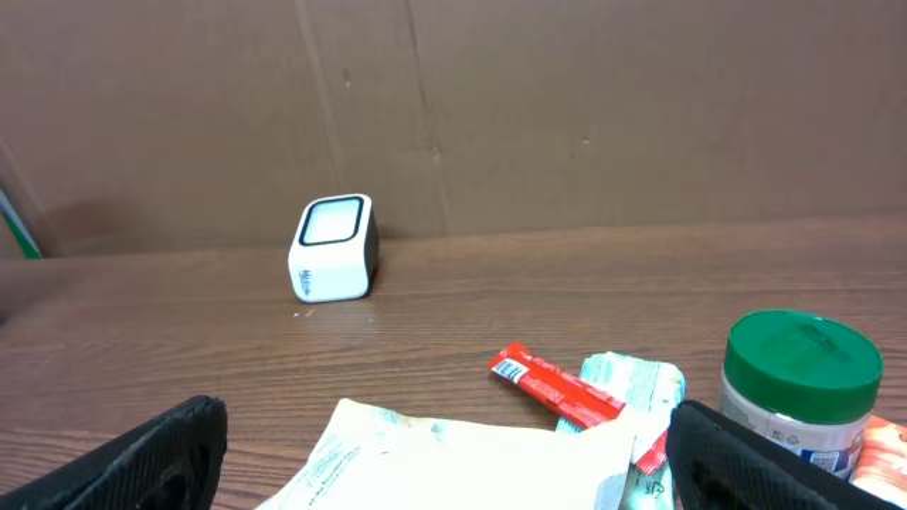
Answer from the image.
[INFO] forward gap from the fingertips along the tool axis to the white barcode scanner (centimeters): 39.1
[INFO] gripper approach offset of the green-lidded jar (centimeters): 9.5
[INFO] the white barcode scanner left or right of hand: left
